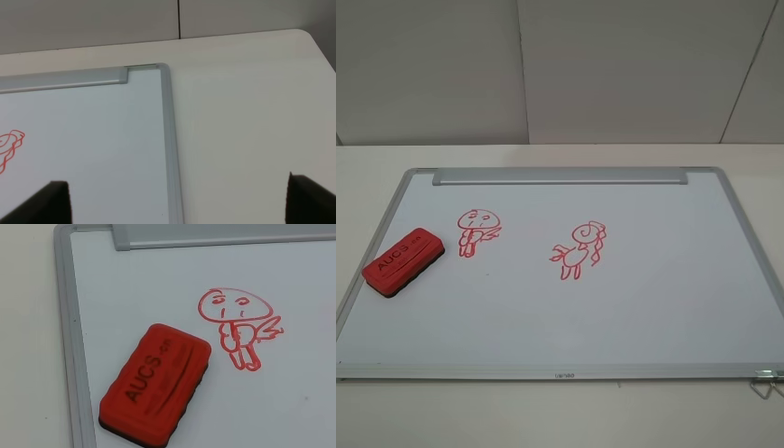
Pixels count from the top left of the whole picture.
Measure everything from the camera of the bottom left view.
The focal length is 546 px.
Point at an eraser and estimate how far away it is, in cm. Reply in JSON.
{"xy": [156, 386], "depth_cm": 43.0}
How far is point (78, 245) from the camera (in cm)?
57.3
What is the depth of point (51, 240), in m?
0.578
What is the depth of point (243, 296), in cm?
53.3
